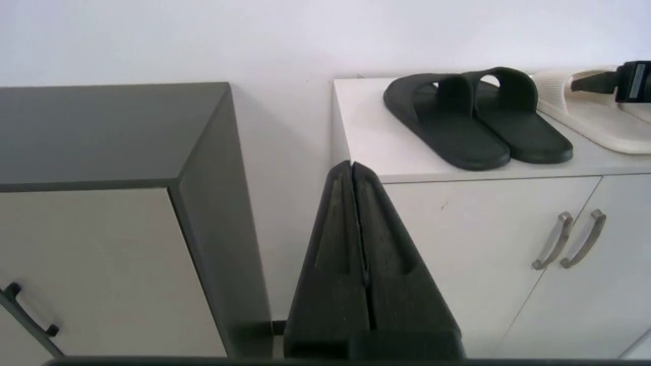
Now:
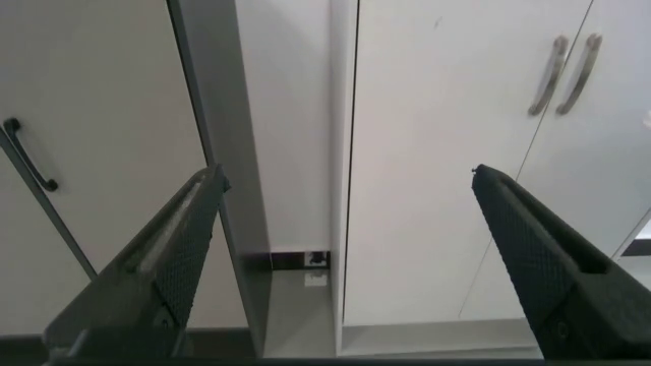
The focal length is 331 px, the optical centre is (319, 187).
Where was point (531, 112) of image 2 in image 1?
[534, 267]
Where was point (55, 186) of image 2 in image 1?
[55, 331]
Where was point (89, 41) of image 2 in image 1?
[89, 231]
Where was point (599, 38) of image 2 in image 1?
[603, 215]
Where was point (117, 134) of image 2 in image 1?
[119, 294]
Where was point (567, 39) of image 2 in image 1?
[571, 214]
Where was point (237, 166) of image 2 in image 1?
[238, 282]
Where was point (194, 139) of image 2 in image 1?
[196, 297]
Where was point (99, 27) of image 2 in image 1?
[99, 222]
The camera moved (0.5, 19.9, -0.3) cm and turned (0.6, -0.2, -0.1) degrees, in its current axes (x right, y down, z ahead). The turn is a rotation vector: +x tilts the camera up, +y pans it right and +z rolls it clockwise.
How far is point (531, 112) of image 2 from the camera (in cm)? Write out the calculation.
In image 1: (534, 267)
Lens distortion: small
Corrected for the turn = (534, 267) rotated by (-0.6, 0.2, 0.1) degrees = (536, 271)
Parallax in y = 271 - 112 = 159 px
Pixels from centre = 271 - 187 = 84 px
Depth = (focal length · move down - pixels from centre · move ahead) / parallax = (331 · 19.9 - 84 · (-0.3)) / 159 = (6586.9 - (-25.2)) / 159 = 6612.1 / 159 = 41.6 cm
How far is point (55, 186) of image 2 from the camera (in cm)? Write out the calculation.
In image 1: (55, 331)
Lens distortion: small
Corrected for the turn = (55, 331) rotated by (-0.6, 0.2, 0.1) degrees = (55, 334)
Parallax in y = 334 - 186 = 148 px
Pixels from centre = 334 - 187 = 147 px
Depth = (focal length · move down - pixels from centre · move ahead) / parallax = (331 · 19.9 - 147 · (-0.3)) / 148 = (6586.9 - (-44.1)) / 148 = 6631 / 148 = 44.8 cm
